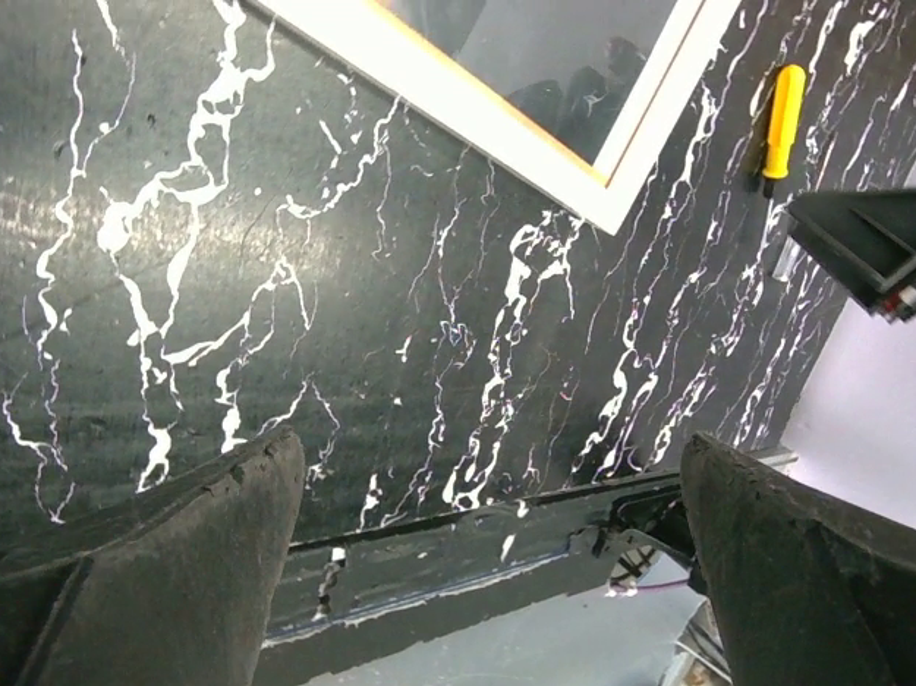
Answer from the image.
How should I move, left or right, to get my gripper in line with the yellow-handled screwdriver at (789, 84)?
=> From what I can see, right.
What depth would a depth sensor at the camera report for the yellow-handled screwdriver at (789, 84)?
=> It's 0.466 m away.
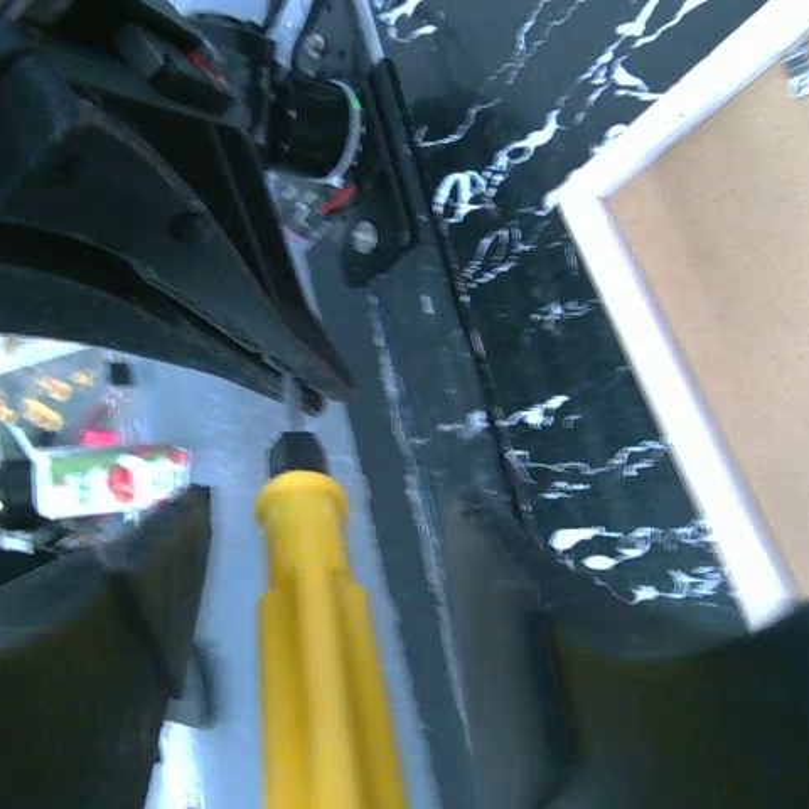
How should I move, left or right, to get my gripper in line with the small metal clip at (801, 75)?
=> From what I can see, right.
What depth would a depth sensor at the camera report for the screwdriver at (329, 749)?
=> It's 0.104 m away.
